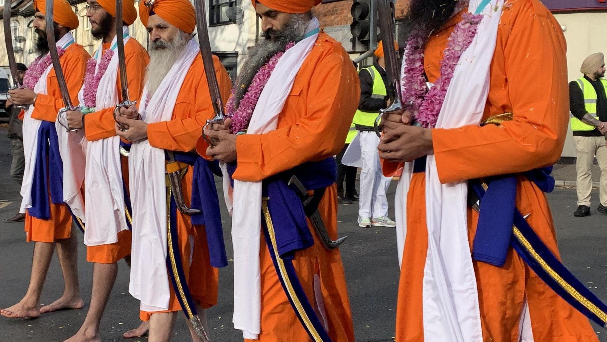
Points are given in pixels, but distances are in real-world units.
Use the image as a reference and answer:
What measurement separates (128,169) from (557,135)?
2902 millimetres

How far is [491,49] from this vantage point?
258cm

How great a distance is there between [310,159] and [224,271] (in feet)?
14.7

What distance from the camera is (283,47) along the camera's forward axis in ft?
11.8

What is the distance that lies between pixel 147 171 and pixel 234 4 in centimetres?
2856

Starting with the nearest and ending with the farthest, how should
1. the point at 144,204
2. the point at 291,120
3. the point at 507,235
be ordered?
the point at 507,235, the point at 291,120, the point at 144,204

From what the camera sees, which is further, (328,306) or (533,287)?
(328,306)

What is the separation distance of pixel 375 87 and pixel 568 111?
7.88 meters

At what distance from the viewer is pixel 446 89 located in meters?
2.65

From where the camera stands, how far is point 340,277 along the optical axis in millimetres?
3661

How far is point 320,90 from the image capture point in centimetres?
339

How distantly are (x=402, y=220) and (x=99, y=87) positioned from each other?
8.77 ft

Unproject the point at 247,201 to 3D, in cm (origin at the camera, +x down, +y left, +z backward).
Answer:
(11, 21, -345)

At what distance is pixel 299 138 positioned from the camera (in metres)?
3.33

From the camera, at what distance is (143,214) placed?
14.2ft

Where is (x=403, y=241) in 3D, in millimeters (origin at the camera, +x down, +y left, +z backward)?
(214, -303, -2768)

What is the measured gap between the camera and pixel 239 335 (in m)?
5.61

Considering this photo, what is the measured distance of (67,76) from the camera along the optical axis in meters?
5.38

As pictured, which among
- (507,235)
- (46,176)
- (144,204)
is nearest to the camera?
(507,235)

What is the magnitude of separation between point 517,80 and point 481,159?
0.24 meters

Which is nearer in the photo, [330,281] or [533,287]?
[533,287]

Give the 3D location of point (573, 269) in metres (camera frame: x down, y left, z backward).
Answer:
(0.82, -2.24, -7.66)

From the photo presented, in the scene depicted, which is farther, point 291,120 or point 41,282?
point 41,282
